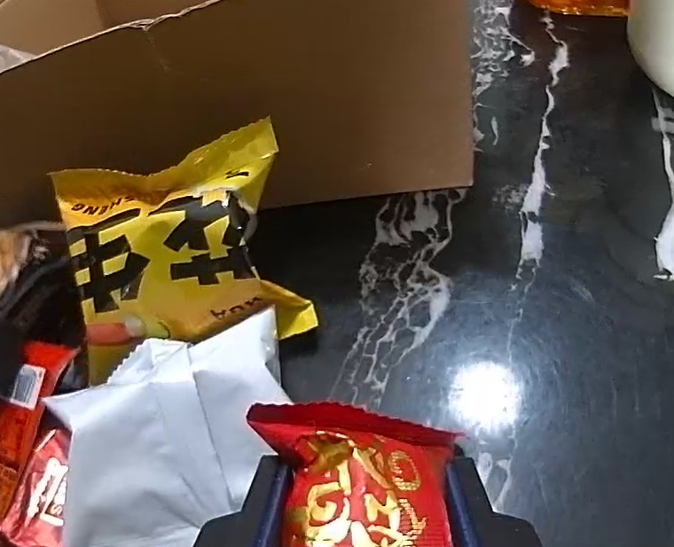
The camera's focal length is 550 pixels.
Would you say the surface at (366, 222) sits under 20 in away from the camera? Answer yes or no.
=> Yes.
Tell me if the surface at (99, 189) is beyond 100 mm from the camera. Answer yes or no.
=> Yes.
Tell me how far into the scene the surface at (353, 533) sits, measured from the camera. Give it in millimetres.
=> 86
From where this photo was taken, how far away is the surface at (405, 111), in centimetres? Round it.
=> 17
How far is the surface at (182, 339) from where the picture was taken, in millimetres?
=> 150
